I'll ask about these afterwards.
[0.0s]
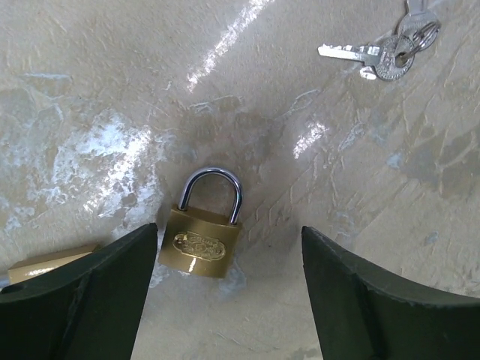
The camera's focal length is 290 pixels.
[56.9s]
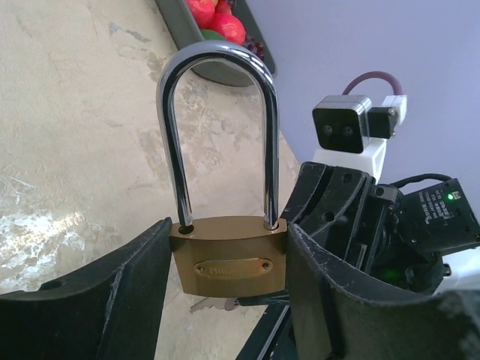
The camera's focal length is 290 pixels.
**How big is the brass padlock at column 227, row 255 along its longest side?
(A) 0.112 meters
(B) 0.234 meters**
(A)

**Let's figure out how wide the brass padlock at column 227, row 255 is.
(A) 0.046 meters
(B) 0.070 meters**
(A)

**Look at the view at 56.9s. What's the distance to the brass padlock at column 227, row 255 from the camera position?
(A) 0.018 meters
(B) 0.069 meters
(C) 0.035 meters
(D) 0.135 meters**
(D)

